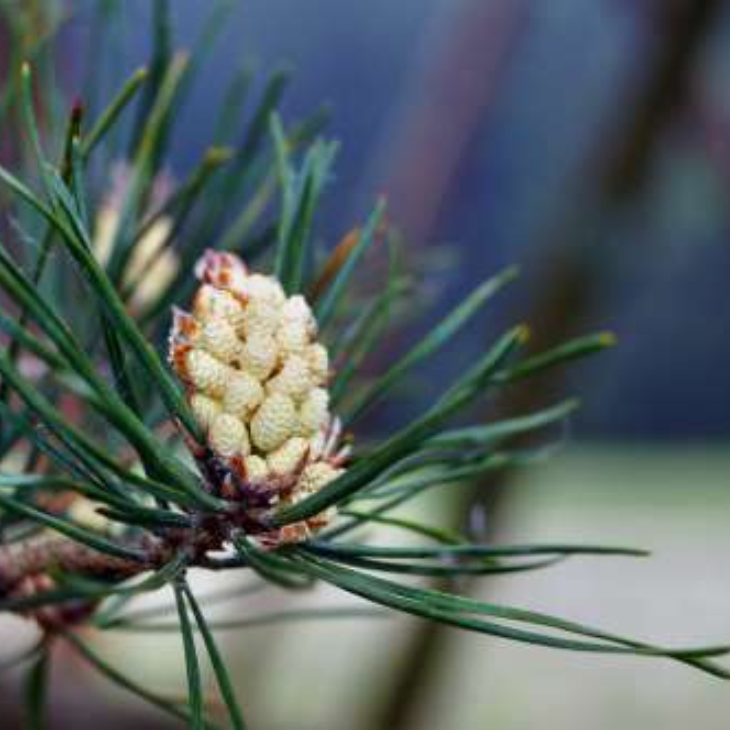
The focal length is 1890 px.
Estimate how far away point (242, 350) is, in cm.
18.5
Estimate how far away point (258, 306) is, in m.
0.18
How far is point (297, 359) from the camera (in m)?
0.18
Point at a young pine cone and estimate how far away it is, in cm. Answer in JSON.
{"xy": [258, 385], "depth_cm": 18.4}
